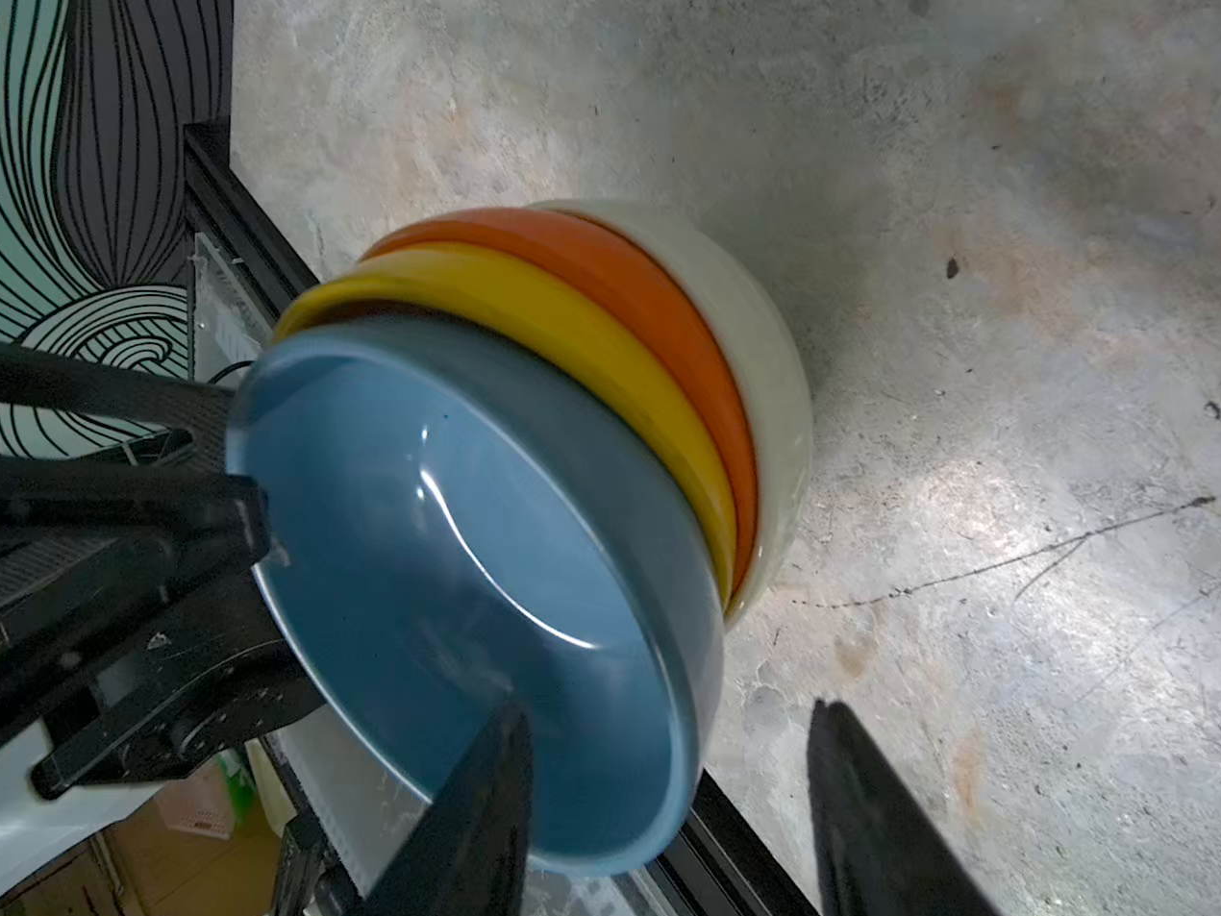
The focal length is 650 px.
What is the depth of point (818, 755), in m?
0.088
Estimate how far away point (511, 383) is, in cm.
10.3
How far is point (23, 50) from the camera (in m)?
0.355
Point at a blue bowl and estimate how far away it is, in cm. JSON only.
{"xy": [484, 562], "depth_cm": 17.2}
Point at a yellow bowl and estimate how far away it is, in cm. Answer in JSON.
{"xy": [484, 286], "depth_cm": 11.4}
